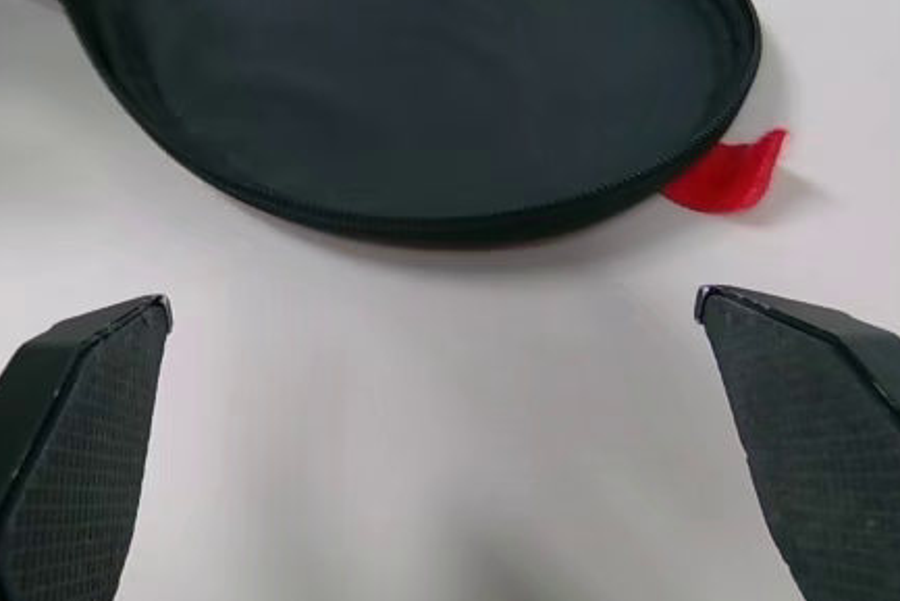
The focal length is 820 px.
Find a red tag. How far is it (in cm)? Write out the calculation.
Pixel: (726, 173)
Edge pixels: (695, 209), (789, 133)
Size in the image = sqrt((789 - 695)^2 + (209 - 133)^2) = 121 px
Real size: about 2.8 cm
Distance from the camera = focal length * real size / size in the image = 820 * 2.8 / 121 = 19.0 cm
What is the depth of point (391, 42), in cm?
23.9
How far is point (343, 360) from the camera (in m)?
0.181
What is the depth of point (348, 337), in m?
0.185
